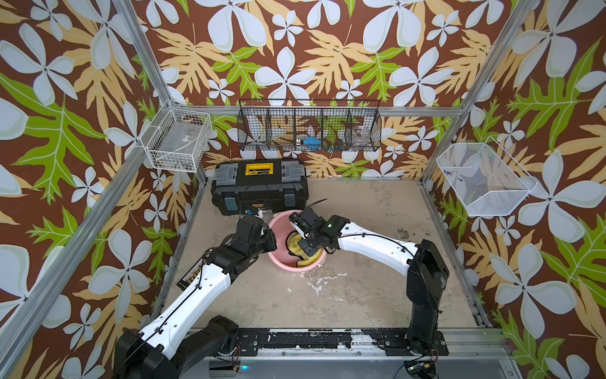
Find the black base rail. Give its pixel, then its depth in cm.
(243, 342), 75.6 cm
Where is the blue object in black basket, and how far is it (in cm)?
(313, 142), 96.3 cm
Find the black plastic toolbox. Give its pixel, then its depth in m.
(253, 185), 0.966 m
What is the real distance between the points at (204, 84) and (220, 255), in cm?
69.2
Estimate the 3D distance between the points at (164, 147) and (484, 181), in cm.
117.7
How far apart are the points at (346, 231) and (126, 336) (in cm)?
48.4
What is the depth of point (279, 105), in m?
0.947
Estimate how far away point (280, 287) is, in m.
0.878
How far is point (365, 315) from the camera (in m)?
0.817
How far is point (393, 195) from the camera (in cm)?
117.7
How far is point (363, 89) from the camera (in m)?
0.895
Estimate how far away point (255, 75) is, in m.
0.859
